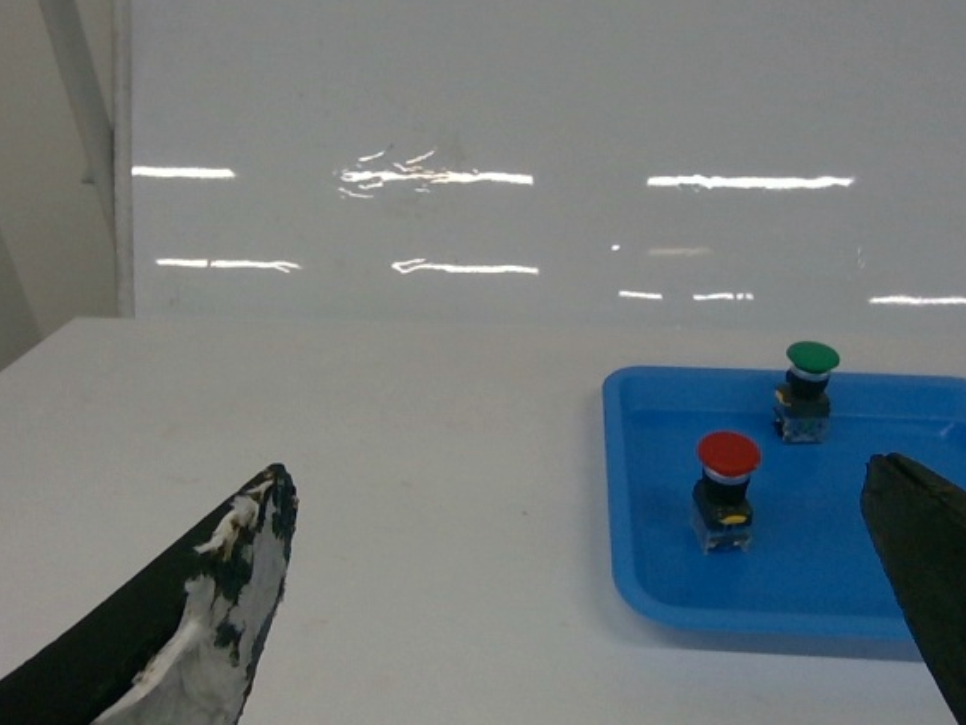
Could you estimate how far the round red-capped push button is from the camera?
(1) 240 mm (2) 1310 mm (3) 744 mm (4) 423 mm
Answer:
4
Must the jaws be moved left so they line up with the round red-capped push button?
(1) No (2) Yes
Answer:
1
